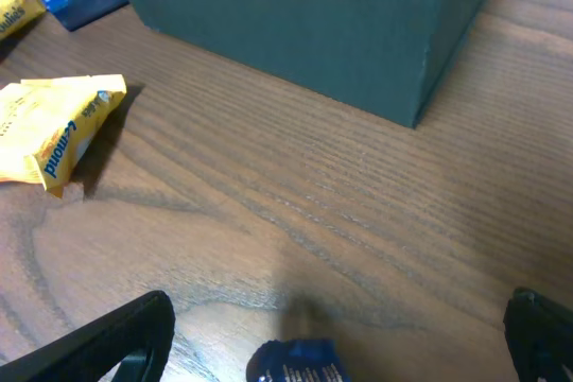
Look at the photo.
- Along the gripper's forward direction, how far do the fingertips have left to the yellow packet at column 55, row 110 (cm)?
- Roughly 10.3 centimetres.
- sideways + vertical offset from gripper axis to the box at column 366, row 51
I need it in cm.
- 1.3 centimetres to the right and 6.3 centimetres up.
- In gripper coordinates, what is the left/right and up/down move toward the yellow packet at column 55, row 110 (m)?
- 0.145 metres to the left and 0.035 metres up.
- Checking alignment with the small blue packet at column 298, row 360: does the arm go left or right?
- Left.
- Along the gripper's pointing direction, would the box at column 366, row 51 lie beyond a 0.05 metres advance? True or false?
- True.
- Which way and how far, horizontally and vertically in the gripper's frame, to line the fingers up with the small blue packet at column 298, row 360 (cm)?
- 1.3 centimetres to the left and 3.2 centimetres down.
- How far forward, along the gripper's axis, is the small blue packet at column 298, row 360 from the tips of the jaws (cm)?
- Roughly 1.2 centimetres.
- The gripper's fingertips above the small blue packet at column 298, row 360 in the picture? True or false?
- True.
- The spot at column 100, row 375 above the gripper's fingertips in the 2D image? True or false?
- False.
